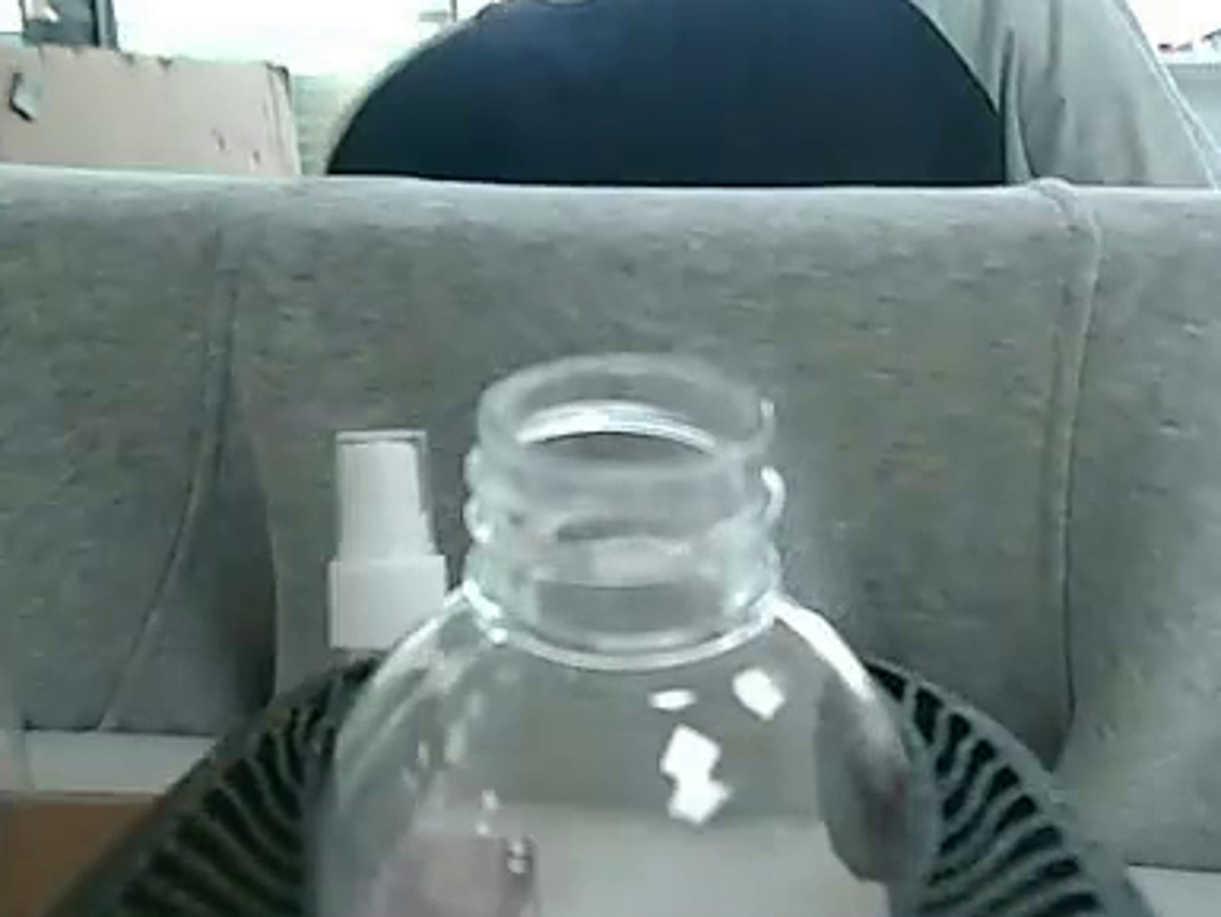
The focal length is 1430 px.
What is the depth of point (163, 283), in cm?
45.7
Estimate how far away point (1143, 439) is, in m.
0.40
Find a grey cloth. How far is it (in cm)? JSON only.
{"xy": [1187, 477], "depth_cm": 39.7}
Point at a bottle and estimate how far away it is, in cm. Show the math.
Position in the image: (610, 836)
Edge pixels: (330, 781), (900, 794)
Span in pixels = √((900 - 330)² + (794 - 781)²) = 570 px
Real span ≈ 4.4 cm
Distance = focal length × real span / span in pixels = 1430 × 4.4 / 570 = 11.0 cm
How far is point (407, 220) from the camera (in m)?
0.43
